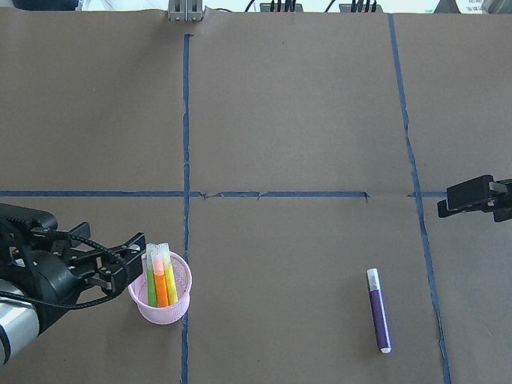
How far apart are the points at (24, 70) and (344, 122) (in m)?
0.602
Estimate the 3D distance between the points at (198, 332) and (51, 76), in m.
0.558
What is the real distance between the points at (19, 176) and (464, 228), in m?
0.764
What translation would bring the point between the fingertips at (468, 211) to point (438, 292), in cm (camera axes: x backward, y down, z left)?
-13.6, 11.7, -2.3
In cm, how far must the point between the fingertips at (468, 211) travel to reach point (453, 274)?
18.1
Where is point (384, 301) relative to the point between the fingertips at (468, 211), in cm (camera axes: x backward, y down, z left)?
-12.4, 13.0, 6.9
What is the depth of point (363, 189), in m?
0.902
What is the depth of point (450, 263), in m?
0.858
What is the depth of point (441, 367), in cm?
79.6
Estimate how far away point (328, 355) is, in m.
0.802
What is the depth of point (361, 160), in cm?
92.7
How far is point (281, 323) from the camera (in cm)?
82.0
